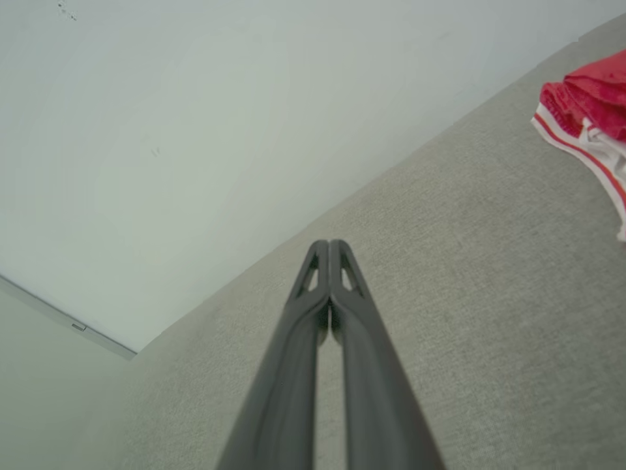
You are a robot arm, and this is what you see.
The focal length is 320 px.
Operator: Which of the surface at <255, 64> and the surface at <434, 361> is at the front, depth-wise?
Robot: surface at <434, 361>
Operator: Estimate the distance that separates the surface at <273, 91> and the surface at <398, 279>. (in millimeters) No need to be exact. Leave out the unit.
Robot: 450
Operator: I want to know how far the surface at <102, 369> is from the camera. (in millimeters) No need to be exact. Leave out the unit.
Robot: 1004
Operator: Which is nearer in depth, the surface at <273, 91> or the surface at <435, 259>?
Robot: surface at <435, 259>
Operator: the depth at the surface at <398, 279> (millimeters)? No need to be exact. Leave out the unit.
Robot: 269
